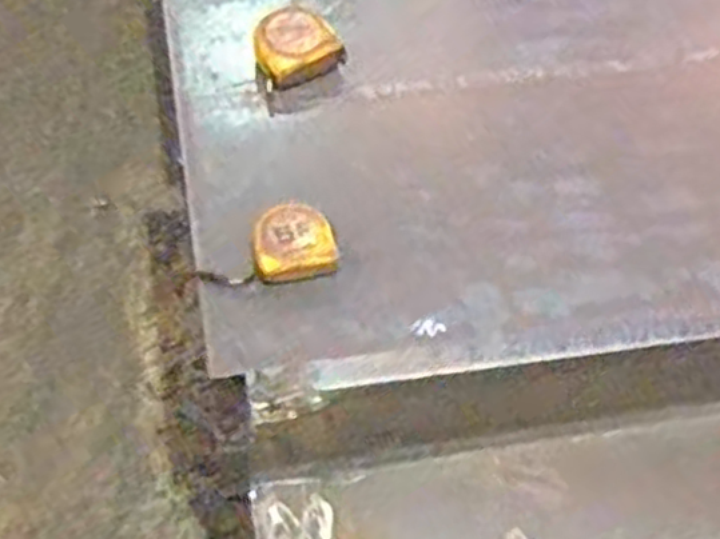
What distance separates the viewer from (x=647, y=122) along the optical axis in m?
0.91

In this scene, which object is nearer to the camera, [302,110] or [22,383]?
[302,110]

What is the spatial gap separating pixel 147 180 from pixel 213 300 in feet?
3.05

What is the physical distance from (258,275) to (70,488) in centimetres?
80.5

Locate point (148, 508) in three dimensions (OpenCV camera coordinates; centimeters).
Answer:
(-32.2, 36.6, 139.7)

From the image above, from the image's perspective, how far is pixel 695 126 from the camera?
914 millimetres

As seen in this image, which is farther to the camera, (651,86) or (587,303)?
(651,86)

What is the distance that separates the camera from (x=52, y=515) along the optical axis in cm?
138.3

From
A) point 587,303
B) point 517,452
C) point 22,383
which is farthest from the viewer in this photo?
point 22,383

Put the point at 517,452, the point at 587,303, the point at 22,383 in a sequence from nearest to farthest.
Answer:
the point at 587,303 → the point at 517,452 → the point at 22,383

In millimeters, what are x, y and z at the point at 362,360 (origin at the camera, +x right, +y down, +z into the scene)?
(2, 71, 707)

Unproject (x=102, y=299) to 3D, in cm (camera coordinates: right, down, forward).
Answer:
(-44.5, 5.2, 158.1)

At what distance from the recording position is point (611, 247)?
2.719 feet

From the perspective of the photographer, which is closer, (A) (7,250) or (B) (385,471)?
(B) (385,471)

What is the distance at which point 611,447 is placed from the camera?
89.8 centimetres

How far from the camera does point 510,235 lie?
83.5 cm

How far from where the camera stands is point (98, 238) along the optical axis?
161.7cm

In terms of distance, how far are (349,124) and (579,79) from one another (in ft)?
0.78

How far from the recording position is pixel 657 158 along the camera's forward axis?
888 millimetres

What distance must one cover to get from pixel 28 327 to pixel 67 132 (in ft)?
1.18

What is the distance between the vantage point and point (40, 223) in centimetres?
162.4

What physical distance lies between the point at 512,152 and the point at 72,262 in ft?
3.22

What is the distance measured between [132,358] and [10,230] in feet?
1.10
